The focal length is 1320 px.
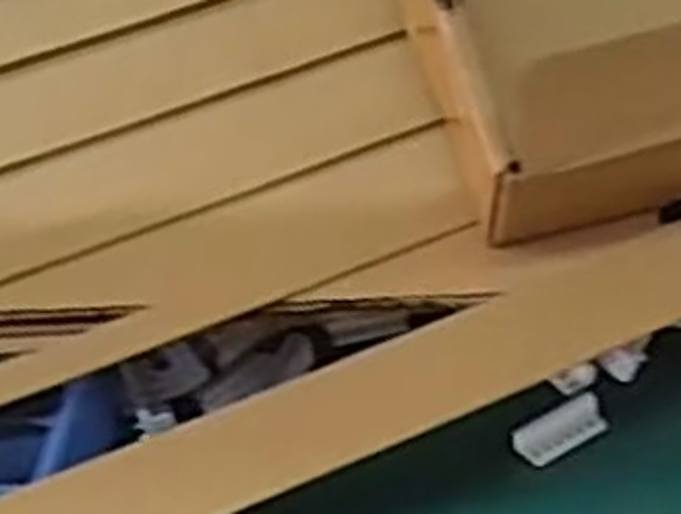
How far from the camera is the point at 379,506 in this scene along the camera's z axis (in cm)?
37.9

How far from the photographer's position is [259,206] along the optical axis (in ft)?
1.25

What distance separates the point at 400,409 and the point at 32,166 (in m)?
0.14

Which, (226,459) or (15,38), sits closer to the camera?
(226,459)

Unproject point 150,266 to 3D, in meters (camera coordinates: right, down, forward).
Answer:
(-0.052, 0.003, 0.374)

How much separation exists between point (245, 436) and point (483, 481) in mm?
85

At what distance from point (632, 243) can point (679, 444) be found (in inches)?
2.58

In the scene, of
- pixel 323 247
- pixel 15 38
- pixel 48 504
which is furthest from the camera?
pixel 15 38

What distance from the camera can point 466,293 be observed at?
36.4 centimetres

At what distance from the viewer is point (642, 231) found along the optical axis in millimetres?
372

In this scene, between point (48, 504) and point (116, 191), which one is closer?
point (48, 504)

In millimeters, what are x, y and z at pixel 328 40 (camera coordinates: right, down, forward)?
(-3, -66, 414)

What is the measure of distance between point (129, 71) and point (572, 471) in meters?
0.18

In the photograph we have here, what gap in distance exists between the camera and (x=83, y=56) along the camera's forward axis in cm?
42.3

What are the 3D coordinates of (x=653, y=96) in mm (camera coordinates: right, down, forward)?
(79, -41, 333)

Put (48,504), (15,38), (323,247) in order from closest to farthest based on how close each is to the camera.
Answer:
(48,504) → (323,247) → (15,38)

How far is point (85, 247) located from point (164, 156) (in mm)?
36

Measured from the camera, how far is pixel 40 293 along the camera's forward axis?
37.2cm

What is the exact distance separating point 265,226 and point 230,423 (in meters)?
0.06

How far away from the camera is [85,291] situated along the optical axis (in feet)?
1.22

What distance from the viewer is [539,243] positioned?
14.57 inches

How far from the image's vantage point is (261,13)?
0.43 metres
